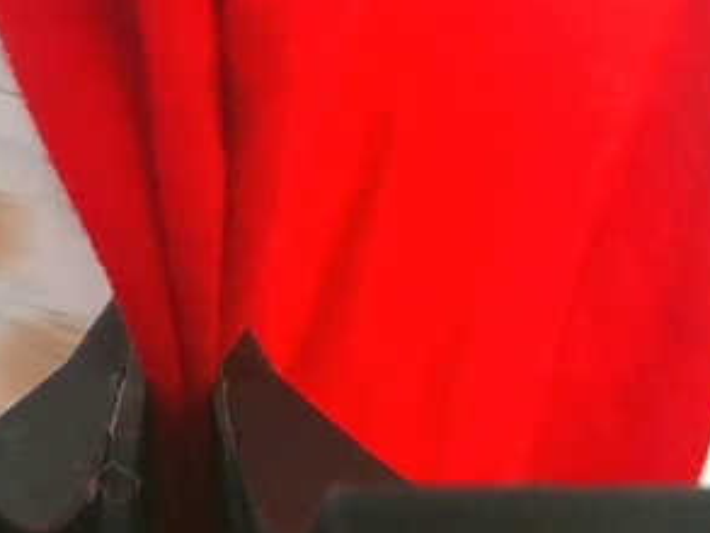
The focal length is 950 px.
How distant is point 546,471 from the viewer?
0.785ft

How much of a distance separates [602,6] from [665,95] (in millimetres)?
27

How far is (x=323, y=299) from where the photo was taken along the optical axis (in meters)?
0.194

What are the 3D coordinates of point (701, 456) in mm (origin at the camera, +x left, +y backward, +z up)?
(-87, -265, -48)

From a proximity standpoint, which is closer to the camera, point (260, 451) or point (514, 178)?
point (260, 451)

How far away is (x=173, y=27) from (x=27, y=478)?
0.244 ft

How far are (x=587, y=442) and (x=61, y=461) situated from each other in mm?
181

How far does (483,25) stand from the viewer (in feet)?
0.669

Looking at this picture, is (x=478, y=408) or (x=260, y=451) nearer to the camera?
(x=260, y=451)

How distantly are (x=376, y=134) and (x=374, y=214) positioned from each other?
0.053ft

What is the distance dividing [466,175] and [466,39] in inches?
1.12

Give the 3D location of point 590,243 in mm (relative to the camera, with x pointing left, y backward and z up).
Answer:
(-52, -227, 6)

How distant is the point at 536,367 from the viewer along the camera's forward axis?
0.746 feet

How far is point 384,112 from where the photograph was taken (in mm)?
194

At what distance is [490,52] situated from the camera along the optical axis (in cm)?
20.5

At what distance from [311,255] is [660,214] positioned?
91mm

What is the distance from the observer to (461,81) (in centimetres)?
20.4

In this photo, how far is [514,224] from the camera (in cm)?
21.5

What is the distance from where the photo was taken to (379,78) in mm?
193

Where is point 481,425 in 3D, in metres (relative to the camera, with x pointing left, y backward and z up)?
(-0.027, -0.223, -0.035)
